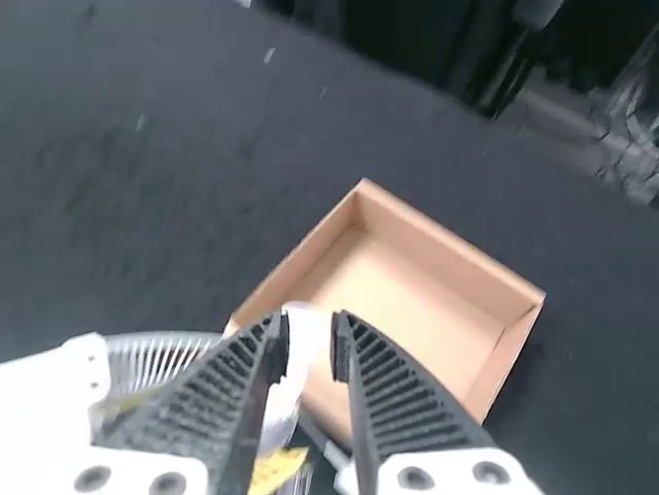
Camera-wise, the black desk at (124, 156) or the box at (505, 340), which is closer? the box
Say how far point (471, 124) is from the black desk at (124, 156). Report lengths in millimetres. 306 mm
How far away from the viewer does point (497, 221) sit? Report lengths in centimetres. 38 cm
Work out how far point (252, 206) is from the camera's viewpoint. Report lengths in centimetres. 38 cm
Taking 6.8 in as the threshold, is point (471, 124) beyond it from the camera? yes
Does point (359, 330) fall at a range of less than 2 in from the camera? no
